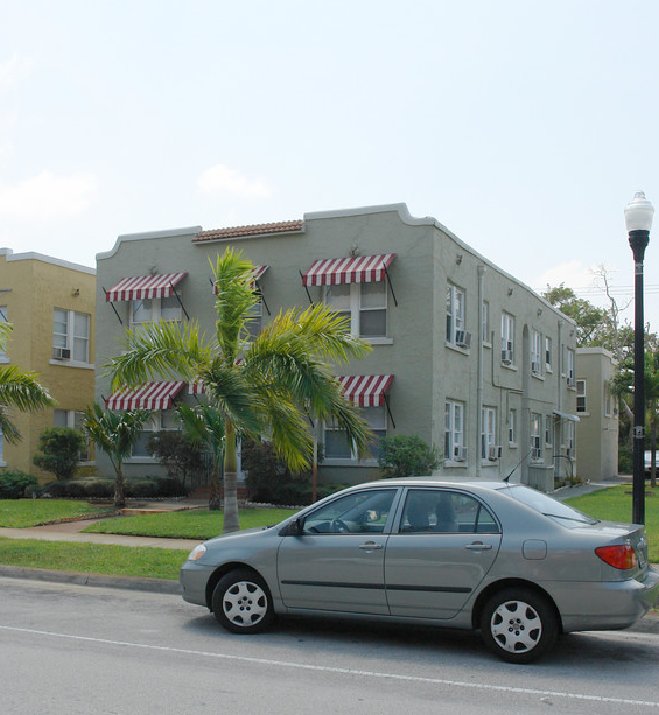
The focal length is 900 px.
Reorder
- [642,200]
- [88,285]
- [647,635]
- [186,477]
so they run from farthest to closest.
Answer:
[88,285] → [186,477] → [642,200] → [647,635]

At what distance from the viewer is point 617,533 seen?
295 inches

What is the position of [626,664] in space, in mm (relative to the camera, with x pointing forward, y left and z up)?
(7470, -2468, -2545)

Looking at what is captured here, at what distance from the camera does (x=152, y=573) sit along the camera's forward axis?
11489 mm

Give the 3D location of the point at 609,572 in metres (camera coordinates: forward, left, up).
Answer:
(7.20, -2.24, -1.72)

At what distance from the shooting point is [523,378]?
29.3m

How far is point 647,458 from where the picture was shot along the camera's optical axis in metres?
47.8

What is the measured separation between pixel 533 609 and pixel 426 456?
12374mm

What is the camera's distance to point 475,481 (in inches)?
322

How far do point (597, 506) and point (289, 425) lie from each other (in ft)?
42.9

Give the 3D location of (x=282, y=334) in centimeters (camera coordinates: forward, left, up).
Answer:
(1215, 63, 32)

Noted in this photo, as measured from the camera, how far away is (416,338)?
837 inches

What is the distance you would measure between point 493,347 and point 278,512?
9713mm

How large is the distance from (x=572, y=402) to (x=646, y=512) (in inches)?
649

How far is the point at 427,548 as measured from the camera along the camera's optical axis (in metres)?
7.69

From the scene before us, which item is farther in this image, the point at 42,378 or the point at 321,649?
the point at 42,378

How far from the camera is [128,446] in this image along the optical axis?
823 inches

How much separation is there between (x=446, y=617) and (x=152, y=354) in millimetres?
6265

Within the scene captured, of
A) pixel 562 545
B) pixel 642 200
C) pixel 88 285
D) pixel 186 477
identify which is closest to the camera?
pixel 562 545

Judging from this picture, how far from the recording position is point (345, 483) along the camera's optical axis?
21223 mm

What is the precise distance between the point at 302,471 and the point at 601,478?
23441 millimetres

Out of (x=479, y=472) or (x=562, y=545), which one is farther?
(x=479, y=472)
